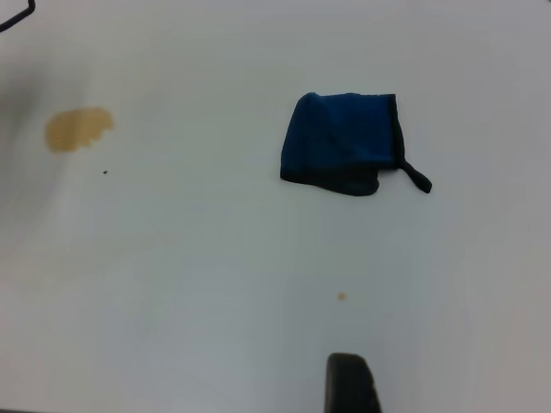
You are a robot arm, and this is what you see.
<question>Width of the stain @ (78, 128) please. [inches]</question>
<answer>approx. 2.9 inches</answer>
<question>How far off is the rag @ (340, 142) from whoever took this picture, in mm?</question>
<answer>approx. 600 millimetres</answer>
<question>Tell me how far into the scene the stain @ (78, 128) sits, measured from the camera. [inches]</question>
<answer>approx. 24.5 inches</answer>
